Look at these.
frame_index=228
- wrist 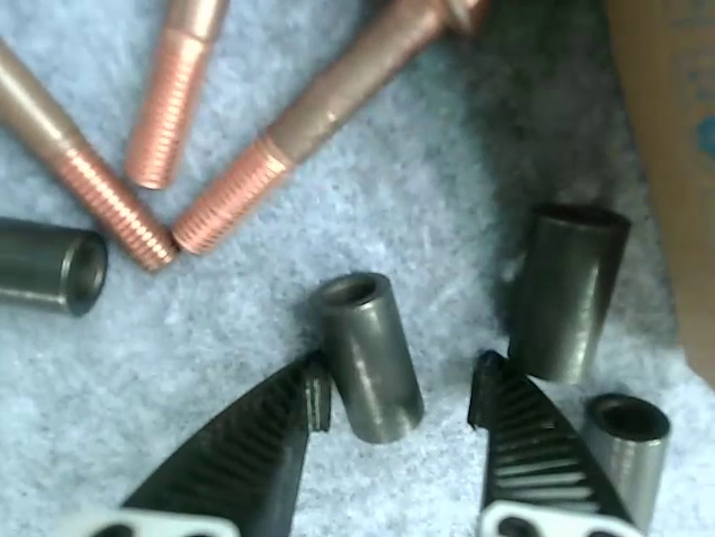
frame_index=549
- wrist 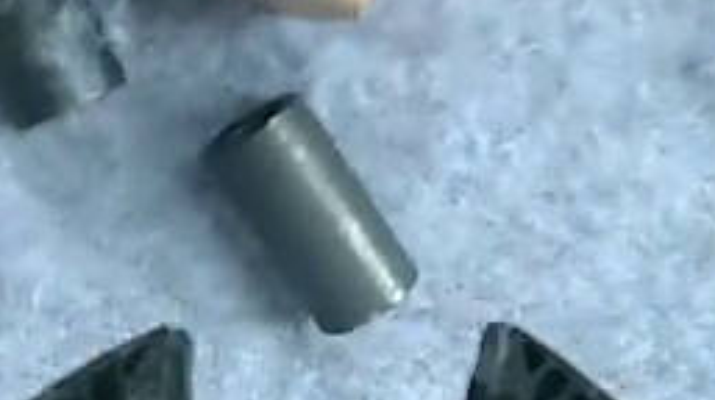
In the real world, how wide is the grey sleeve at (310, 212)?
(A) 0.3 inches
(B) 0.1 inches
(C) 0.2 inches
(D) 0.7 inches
(D)
